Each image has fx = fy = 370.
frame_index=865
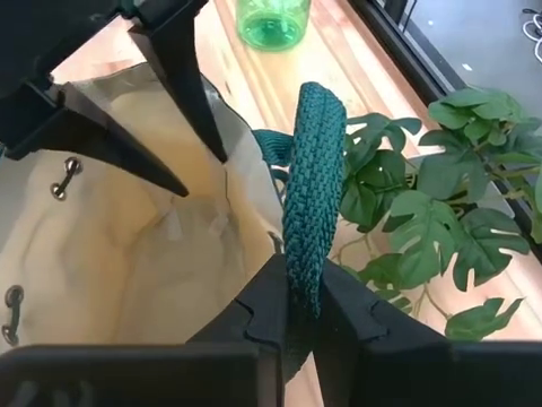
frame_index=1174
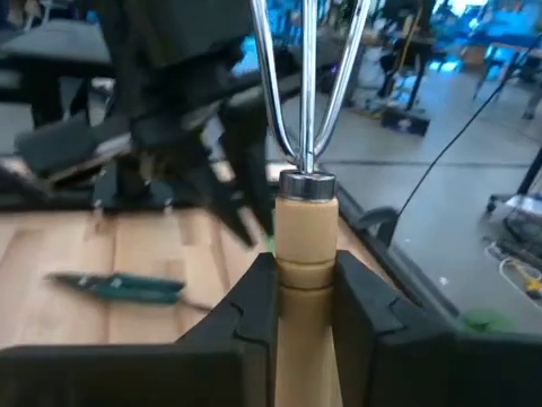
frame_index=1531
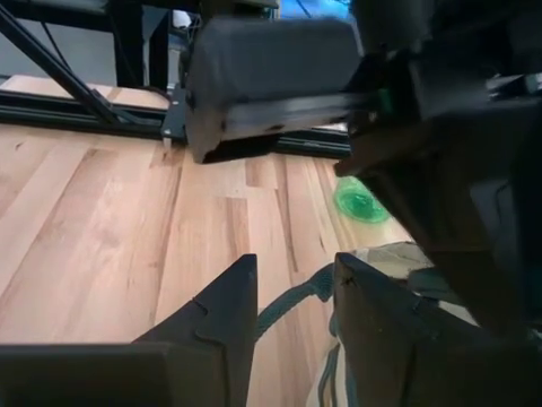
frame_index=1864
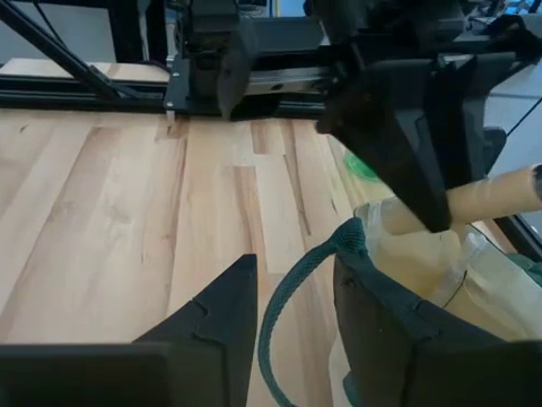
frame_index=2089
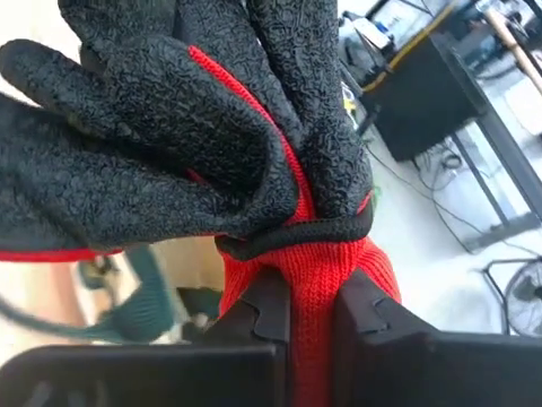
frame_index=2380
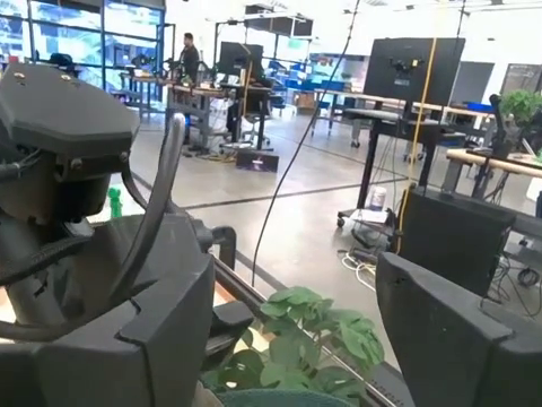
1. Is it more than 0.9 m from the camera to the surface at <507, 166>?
Yes
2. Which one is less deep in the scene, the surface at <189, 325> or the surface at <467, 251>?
The surface at <189, 325>
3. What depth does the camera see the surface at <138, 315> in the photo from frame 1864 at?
0.313 m
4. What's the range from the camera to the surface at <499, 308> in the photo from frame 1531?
0.115 m
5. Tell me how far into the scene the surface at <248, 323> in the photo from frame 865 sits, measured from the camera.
0.064 m
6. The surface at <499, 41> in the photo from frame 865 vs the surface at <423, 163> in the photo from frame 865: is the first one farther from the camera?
Yes
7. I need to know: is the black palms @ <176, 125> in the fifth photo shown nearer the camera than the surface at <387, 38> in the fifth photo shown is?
Yes
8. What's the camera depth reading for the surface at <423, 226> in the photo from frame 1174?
2.407 m
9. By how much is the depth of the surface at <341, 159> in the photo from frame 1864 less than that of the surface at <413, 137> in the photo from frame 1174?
3.481 m
